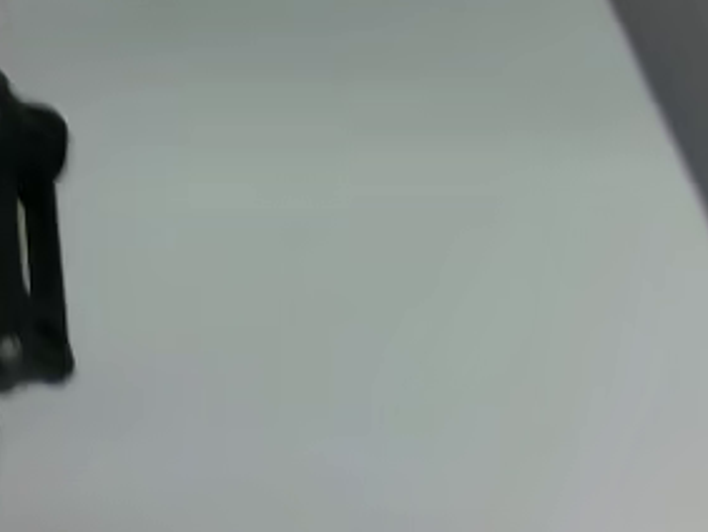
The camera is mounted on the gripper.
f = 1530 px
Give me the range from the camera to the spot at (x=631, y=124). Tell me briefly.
It's about 22.1 inches away.
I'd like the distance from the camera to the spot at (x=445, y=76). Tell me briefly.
Approximately 22.5 inches.
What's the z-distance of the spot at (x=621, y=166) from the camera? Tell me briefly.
Approximately 21.3 inches.
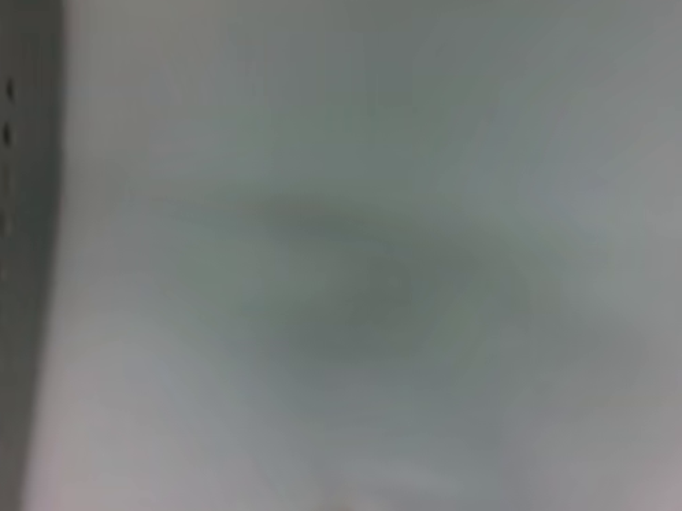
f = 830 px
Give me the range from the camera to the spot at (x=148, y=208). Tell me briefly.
It's about 8.6 inches away.
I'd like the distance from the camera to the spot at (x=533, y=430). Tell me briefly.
Approximately 8.1 inches.
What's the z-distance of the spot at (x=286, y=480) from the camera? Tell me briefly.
Approximately 8.2 inches.
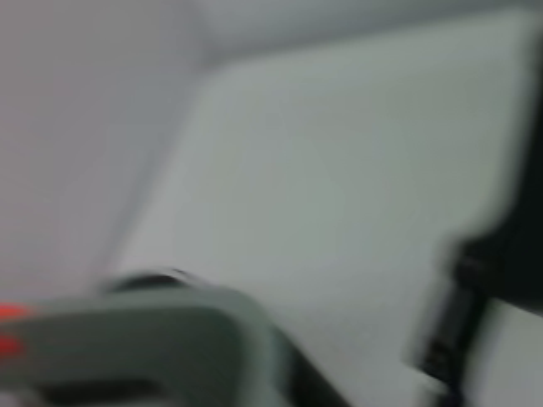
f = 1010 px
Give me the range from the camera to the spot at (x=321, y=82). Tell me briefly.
It's about 31.6 inches away.
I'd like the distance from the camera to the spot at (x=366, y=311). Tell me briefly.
Approximately 23.4 inches.
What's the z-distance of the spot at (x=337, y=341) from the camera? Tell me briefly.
Approximately 22.9 inches.
